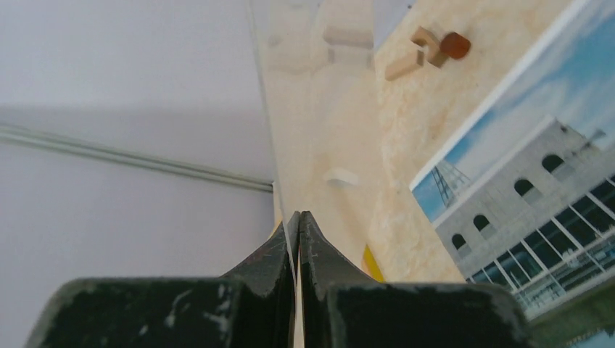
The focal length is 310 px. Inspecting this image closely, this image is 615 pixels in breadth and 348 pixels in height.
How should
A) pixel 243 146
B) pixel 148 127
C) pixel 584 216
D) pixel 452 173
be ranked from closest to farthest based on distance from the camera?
pixel 584 216 < pixel 452 173 < pixel 148 127 < pixel 243 146

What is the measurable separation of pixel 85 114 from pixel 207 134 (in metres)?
0.28

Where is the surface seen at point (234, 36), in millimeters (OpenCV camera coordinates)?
(-143, -273, 610)

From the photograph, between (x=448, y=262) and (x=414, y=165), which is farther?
(x=414, y=165)

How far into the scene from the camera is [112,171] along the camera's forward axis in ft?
2.67

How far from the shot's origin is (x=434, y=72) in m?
0.48

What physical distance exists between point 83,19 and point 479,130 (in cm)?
68.4

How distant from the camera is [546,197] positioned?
0.31 m

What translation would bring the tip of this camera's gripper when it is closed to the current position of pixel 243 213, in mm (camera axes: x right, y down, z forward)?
(-189, 91, 790)

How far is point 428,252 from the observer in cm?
42.2

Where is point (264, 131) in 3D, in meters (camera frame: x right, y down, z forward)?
(-0.114, -0.117, 0.828)

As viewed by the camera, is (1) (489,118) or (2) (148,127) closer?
(1) (489,118)

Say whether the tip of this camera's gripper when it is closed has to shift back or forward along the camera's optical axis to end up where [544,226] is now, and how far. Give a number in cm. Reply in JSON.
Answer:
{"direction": "forward", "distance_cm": 15.6}

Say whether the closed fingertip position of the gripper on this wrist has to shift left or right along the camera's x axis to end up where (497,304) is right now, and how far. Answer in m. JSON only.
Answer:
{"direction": "right", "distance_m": 0.024}

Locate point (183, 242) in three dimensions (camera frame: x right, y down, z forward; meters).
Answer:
(-0.319, 0.171, 0.804)

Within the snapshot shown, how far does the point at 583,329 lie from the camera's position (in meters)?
0.26

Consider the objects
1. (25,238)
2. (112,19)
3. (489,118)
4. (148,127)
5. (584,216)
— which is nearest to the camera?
(584,216)

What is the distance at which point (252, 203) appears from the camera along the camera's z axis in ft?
3.19

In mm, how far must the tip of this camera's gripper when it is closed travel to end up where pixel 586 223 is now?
284

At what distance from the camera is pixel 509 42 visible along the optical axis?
382 mm

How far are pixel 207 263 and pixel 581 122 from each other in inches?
30.51

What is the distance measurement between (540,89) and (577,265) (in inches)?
7.28

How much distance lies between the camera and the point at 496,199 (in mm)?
352

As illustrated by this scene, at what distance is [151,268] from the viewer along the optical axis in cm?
73.2

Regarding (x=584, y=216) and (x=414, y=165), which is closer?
(x=584, y=216)

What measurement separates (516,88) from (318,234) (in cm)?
36.5

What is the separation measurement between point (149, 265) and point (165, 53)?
1.567ft
